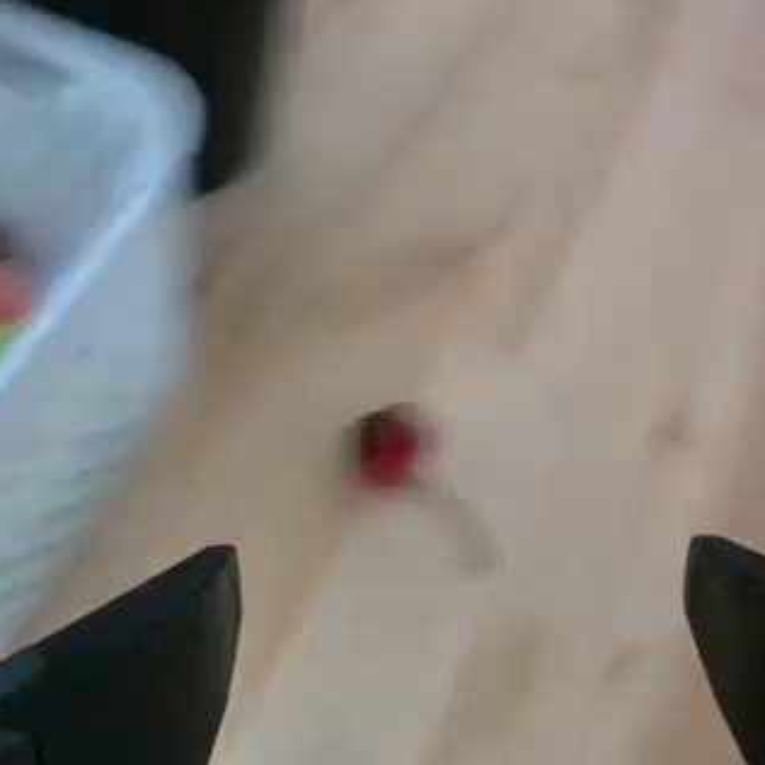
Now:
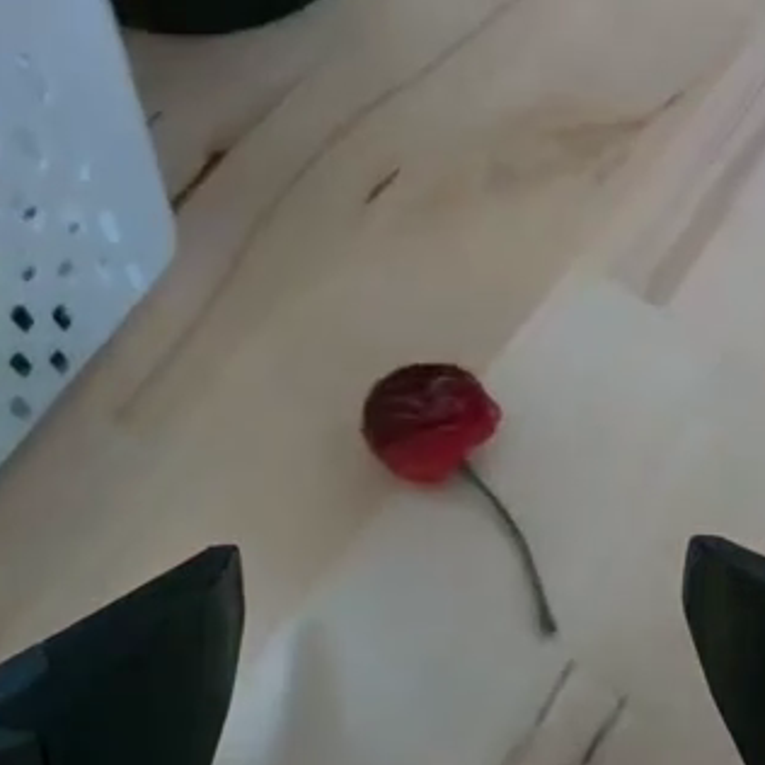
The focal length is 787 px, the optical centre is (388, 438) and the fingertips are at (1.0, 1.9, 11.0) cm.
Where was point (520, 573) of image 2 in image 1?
[455, 541]
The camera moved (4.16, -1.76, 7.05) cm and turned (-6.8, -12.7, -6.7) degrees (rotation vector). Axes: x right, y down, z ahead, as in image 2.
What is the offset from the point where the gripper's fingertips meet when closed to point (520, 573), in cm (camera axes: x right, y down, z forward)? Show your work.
Match in image 1: (455, 541)
Lens distortion: small
Without the rotation = (455, 541) rotated by (6.8, 12.7, 6.7) degrees = (628, 467)
Parallax in x = 628 - 520 = 108 px
Pixels from centre = 628 - 388 = 240 px
Depth = (focal length * move right - pixels from centre * move ahead) / parallax = (787 * 4.16 - 240 * 7.05) / 108 = (3273.92 - 1692) / 108 = 1581.92 / 108 = 14.6 cm
Right of the camera = (x - centre x) * depth / focal length = (520 - 388) * 14.6 / 787 = 2.4 cm
Down from the camera = (y - centre y) * depth / focal length = (573 - 438) * 14.6 / 787 = 2.5 cm
Offset = (right, down, depth) - fingertips = (2.4, 2.5, 14.6) - (1.0, 1.9, 11.0) = (1.4, 0.6, 3.6) cm
Between the fingers? no
